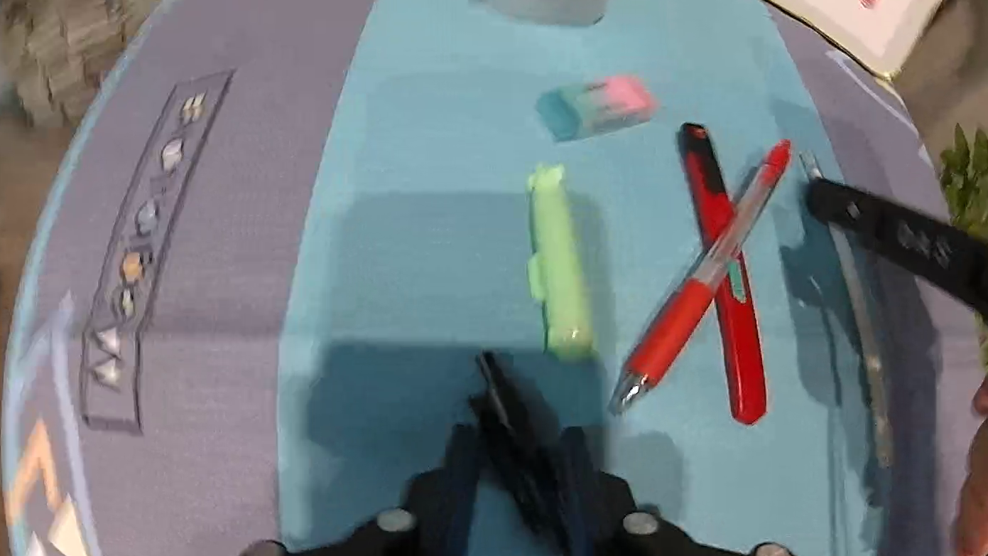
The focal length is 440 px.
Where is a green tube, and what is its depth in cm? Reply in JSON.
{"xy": [558, 287], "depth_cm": 13.1}
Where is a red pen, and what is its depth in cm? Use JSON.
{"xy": [685, 310], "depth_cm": 12.9}
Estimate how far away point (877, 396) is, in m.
0.15
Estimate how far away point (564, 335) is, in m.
0.13
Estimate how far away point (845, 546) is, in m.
0.13
